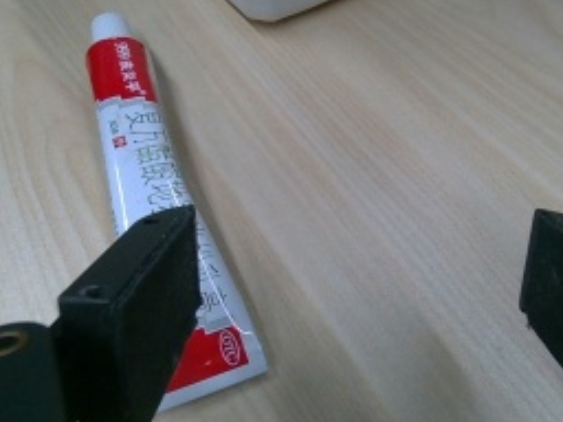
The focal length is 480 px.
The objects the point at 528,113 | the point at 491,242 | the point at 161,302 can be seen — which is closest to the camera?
the point at 161,302

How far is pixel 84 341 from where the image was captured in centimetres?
6.5

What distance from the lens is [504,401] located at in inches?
4.73

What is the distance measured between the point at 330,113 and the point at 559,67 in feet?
0.298

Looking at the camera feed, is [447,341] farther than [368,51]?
No

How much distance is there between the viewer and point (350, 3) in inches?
7.68

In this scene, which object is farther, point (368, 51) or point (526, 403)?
point (368, 51)

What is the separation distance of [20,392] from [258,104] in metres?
0.133

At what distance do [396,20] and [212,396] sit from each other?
155 millimetres

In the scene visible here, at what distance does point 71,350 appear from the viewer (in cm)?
6.6

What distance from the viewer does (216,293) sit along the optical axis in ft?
0.422

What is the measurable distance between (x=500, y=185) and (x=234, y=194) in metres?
0.086

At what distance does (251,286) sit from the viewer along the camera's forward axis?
0.140 m

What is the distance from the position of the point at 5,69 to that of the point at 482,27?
18.7 centimetres

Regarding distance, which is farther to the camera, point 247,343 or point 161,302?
point 247,343

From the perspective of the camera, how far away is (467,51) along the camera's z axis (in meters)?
0.179

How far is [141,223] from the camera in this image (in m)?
0.087

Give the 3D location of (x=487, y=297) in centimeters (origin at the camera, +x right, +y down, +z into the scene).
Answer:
(5.9, 2.5, 13.4)

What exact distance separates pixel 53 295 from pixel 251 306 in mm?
57

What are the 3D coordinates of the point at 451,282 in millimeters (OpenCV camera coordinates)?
(50, 21, 136)

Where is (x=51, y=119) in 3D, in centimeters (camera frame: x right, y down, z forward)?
(-8.1, -3.2, 17.4)

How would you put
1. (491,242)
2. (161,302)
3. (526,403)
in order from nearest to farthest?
(161,302) → (526,403) → (491,242)

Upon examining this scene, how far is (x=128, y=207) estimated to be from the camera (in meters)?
0.137
